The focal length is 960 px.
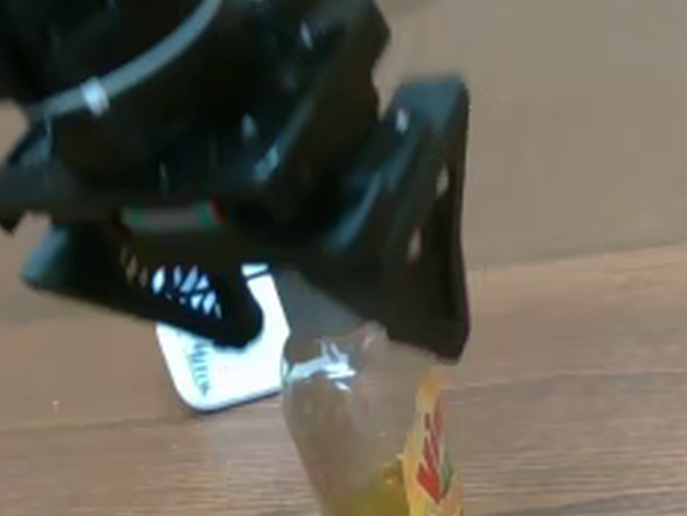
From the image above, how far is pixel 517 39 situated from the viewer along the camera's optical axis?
58.5 cm

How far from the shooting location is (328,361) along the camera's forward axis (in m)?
0.279

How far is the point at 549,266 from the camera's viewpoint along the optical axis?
622 millimetres

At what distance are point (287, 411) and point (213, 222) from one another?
87 mm

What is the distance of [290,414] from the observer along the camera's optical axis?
0.938ft

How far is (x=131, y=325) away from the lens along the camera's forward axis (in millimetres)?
715

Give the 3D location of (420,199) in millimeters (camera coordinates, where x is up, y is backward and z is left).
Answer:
(13, -221, -18)

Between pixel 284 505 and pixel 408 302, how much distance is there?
0.242m

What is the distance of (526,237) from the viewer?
63.7 cm

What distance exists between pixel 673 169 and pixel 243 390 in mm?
296

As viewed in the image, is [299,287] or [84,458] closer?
[299,287]

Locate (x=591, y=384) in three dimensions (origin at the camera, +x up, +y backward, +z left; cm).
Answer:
(-6.4, -47.4, -12.6)

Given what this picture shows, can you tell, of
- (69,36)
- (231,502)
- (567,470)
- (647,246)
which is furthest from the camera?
(647,246)

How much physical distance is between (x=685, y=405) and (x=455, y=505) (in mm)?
179

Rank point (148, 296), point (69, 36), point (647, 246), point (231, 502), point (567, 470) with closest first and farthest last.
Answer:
1. point (69, 36)
2. point (148, 296)
3. point (567, 470)
4. point (231, 502)
5. point (647, 246)

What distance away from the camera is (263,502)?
1.493 ft

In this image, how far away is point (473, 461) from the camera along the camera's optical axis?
441 millimetres

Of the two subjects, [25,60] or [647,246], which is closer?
[25,60]

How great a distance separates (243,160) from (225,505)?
29.0 cm

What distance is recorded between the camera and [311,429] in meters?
0.283

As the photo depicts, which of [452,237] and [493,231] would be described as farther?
[493,231]

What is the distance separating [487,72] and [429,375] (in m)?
0.346

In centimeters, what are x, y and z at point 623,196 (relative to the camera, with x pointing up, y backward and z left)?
(3.9, -60.3, -17.9)
